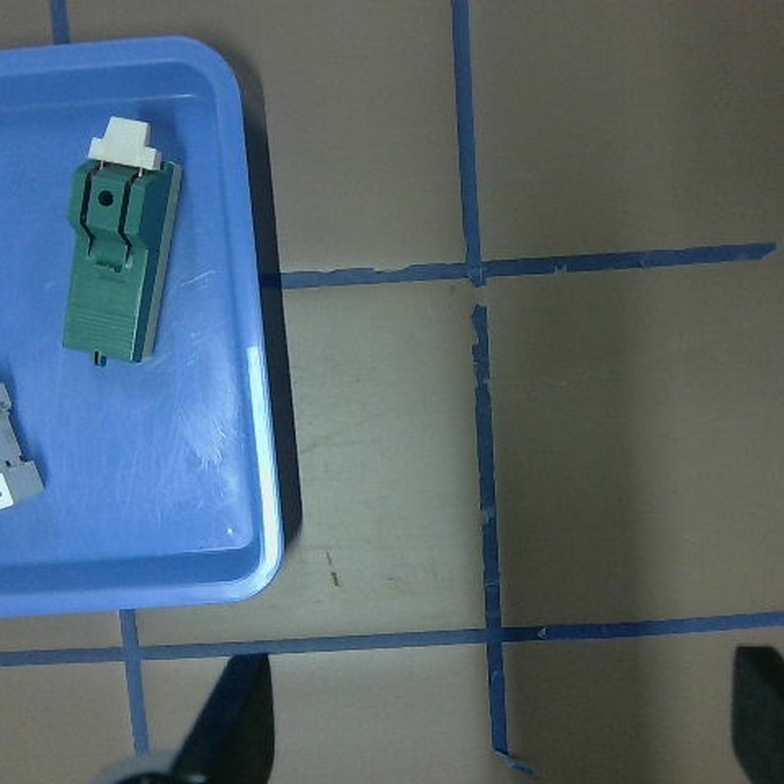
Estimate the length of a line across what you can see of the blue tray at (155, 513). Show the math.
Actual span ≈ 33.4 cm
Edge pixels: (63, 46), (98, 610)
Span in the image = √((98 - 63)² + (610 - 46)²) = 565 px
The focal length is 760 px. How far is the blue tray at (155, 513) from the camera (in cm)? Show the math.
Distance = focal length · actual span / span in the image = 760 · 33.4 / 565 = 44.9 cm
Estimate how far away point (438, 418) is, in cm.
48.1
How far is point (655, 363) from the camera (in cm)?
47.7
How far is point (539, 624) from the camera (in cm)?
49.8
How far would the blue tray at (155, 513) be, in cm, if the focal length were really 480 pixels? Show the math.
Distance = focal length · actual span / span in the image = 480 · 33.4 / 565 = 28.4 cm
